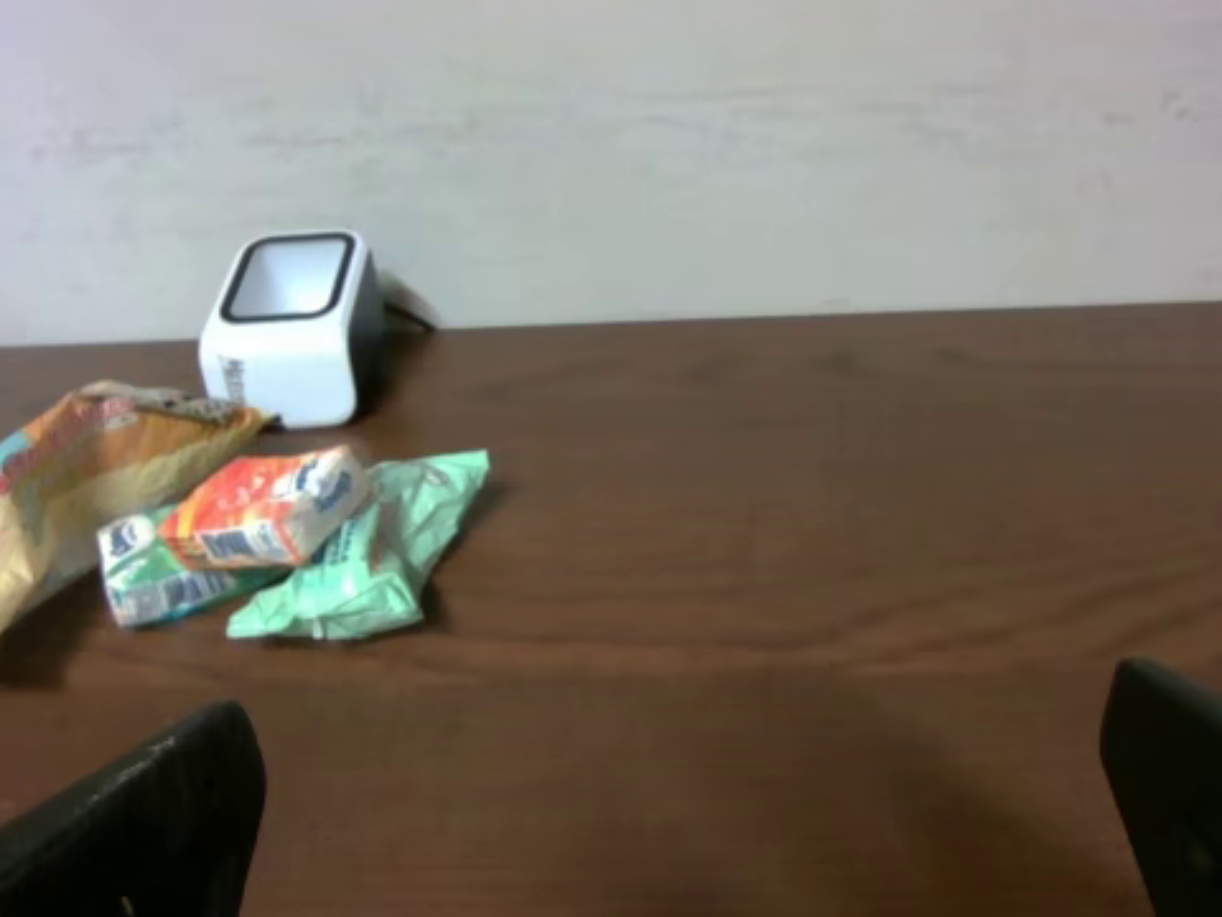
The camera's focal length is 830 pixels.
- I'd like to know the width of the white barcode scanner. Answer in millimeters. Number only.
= 103
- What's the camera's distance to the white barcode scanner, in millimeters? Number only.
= 469
